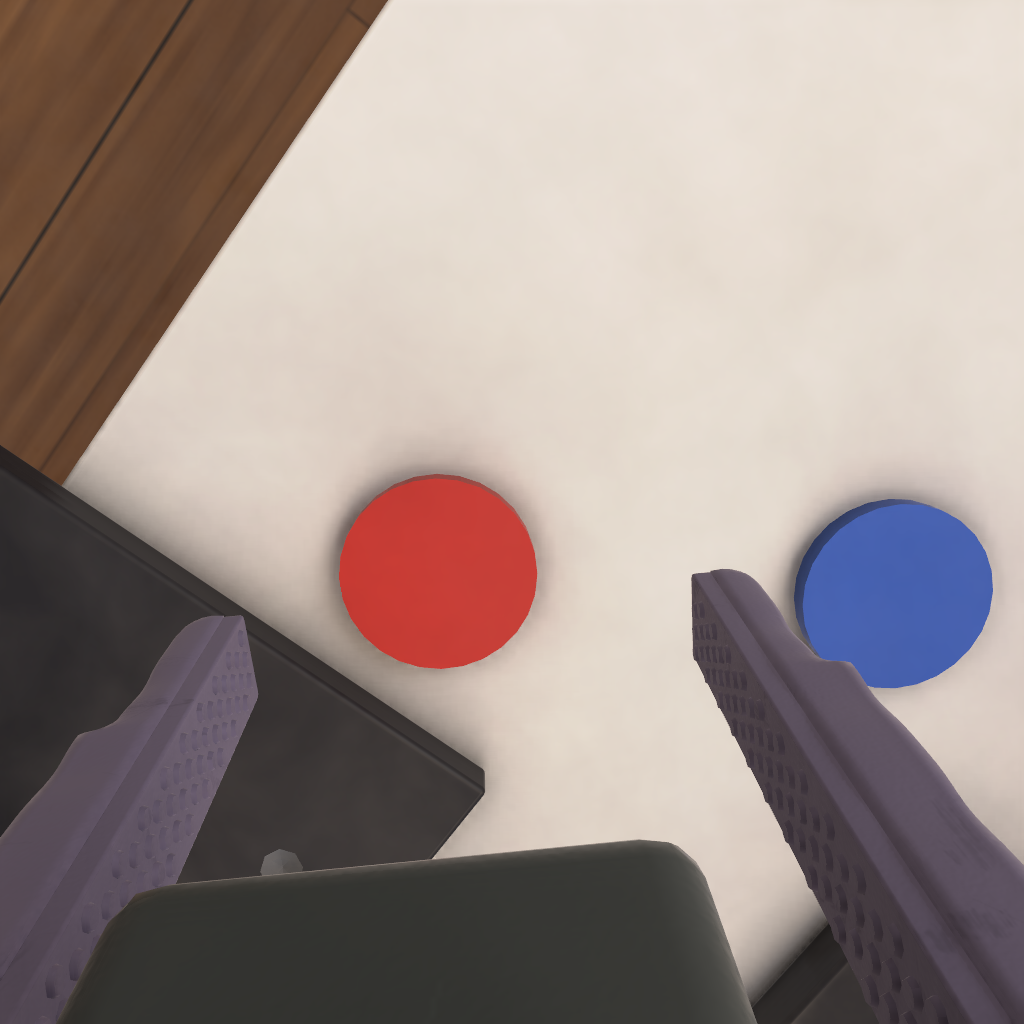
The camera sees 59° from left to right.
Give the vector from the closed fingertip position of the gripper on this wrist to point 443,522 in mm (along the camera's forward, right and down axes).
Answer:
(105, -13, -19)

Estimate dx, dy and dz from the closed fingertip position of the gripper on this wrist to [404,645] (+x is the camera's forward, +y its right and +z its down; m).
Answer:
(0.113, -0.026, 0.019)

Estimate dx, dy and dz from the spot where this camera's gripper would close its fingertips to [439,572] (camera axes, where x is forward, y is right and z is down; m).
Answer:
(0.109, -0.015, -0.004)

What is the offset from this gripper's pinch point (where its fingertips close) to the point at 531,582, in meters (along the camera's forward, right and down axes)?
(0.110, 0.013, -0.001)

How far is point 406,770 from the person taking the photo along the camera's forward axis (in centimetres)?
28.2

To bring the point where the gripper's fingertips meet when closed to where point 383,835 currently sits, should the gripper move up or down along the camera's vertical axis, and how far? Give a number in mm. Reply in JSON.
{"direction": "down", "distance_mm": 79}

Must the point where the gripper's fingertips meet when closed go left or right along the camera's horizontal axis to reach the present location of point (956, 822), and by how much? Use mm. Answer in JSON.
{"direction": "right", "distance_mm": 54}

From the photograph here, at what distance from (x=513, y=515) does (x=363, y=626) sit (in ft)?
0.188

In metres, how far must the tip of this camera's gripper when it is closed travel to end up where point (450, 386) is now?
0.121

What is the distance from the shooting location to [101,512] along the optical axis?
0.905 ft

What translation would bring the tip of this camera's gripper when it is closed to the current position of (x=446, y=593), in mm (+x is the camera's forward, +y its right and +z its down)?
(110, -13, 2)

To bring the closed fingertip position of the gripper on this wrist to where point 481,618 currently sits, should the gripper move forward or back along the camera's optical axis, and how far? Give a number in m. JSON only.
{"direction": "forward", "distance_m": 0.112}

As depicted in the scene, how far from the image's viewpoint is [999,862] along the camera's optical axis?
0.088 metres

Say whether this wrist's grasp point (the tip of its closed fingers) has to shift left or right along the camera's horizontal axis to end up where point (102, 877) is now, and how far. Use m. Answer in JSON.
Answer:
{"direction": "left", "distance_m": 0.038}

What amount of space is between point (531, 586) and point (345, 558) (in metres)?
0.057

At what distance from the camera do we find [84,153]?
37.74 inches

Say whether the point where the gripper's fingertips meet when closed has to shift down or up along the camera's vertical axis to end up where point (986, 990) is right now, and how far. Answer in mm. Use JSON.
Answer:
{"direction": "down", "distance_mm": 17}

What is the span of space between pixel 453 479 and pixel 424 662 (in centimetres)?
5.8

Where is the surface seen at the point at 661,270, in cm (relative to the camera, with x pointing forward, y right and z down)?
(26.7, 4.4, -7.1)

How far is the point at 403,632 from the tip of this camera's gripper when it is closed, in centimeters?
11.6
